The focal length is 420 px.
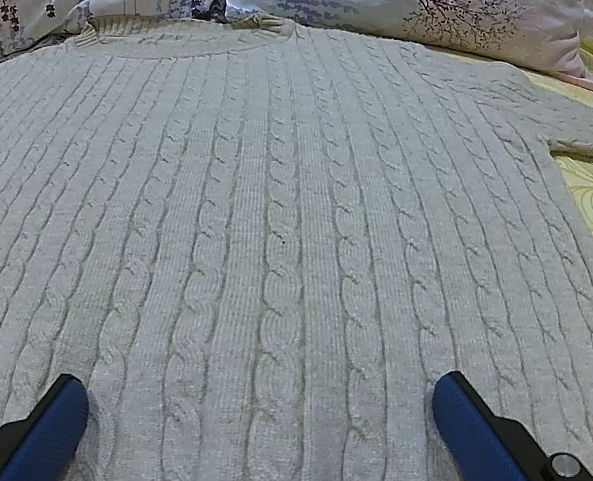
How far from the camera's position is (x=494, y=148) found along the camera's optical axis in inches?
8.49

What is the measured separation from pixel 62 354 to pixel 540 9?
48.0 centimetres

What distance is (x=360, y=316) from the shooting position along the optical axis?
0.417 ft

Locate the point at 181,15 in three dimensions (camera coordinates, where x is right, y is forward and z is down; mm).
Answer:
(-110, 365, -230)

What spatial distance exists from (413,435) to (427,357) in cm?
2.6

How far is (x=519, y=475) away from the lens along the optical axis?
0.06 meters

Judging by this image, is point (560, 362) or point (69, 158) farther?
point (69, 158)

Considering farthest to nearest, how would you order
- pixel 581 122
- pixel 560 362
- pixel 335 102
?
pixel 581 122 → pixel 335 102 → pixel 560 362

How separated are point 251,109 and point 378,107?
0.08 m

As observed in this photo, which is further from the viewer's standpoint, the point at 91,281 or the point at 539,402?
the point at 91,281

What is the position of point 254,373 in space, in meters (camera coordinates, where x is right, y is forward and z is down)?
(-0.011, 0.110, 0.037)

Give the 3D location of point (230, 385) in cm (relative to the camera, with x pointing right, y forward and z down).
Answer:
(-1.8, 10.7, 4.0)

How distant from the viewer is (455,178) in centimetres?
18.9

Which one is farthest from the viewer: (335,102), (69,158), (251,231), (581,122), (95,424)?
(581,122)

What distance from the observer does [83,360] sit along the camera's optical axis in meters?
0.11

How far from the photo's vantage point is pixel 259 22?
351mm

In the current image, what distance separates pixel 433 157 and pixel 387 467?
6.09 inches

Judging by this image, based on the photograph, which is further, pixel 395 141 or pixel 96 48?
pixel 96 48

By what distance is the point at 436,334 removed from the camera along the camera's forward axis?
0.406 feet

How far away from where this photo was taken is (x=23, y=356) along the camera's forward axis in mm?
106

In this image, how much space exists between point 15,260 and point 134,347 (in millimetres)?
69

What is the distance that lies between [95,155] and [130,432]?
0.15 metres

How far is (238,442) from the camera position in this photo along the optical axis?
9.5cm
